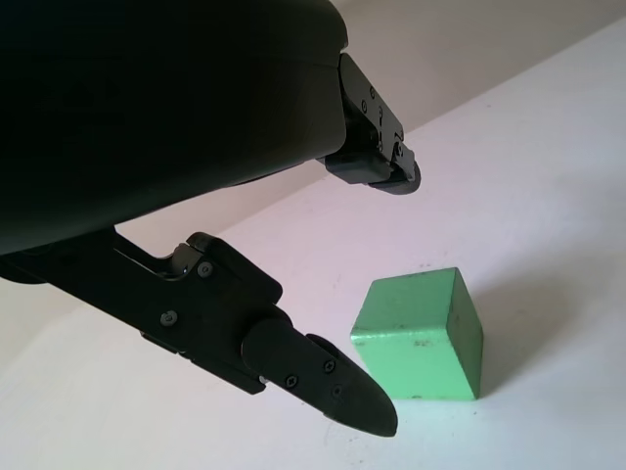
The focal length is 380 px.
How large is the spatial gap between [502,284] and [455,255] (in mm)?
47

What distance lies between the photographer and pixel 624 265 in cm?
19.2

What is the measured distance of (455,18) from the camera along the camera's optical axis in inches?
17.31

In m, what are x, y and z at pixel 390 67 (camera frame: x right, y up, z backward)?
(0.098, 0.204, -0.475)

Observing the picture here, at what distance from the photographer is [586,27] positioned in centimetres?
44.1

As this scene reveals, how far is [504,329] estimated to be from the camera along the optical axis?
200 mm

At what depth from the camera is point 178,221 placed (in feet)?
1.80

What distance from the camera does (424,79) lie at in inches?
18.97

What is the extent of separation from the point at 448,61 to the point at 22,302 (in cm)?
69.2

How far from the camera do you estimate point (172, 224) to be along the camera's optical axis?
54.9 centimetres

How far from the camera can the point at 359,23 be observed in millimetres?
448

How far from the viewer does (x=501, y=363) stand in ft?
0.61

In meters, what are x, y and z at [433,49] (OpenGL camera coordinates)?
(0.149, 0.221, -0.465)

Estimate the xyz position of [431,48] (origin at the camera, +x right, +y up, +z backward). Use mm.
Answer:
(146, 222, -465)
